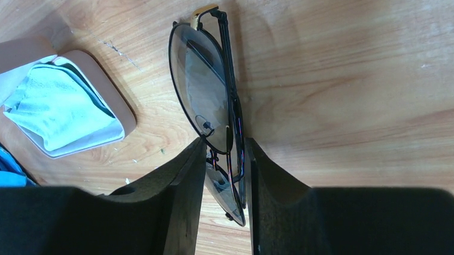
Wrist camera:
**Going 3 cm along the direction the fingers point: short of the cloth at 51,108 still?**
Yes

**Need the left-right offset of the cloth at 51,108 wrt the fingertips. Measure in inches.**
6.1 in to the left to line up with the cloth at 51,108.

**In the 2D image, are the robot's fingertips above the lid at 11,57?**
No.

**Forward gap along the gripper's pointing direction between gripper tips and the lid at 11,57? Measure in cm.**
Around 2.6 cm to go.

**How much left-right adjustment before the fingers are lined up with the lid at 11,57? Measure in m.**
That's 0.112 m to the left.

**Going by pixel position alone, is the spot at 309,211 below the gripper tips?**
Yes.

